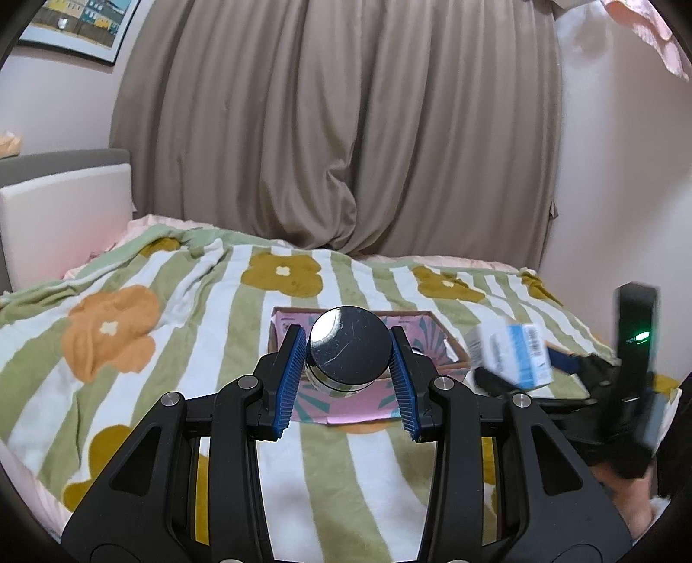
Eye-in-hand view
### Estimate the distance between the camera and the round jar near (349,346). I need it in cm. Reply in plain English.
It's roughly 9.8cm from the lens.

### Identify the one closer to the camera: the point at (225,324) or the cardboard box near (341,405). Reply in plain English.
The cardboard box near (341,405) is in front.

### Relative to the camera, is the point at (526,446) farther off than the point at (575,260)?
No.

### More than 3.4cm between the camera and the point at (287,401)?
Yes.

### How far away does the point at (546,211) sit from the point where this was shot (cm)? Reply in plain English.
About 110.2cm.

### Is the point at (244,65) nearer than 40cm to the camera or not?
No.

